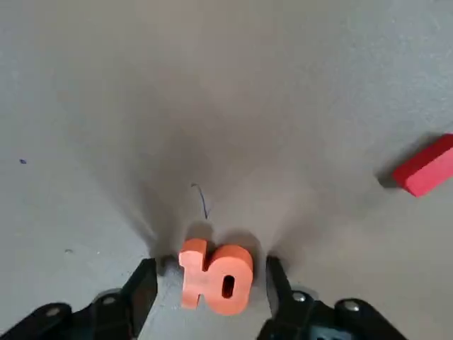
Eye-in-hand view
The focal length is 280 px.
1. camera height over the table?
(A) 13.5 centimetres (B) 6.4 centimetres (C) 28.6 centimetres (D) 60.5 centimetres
A
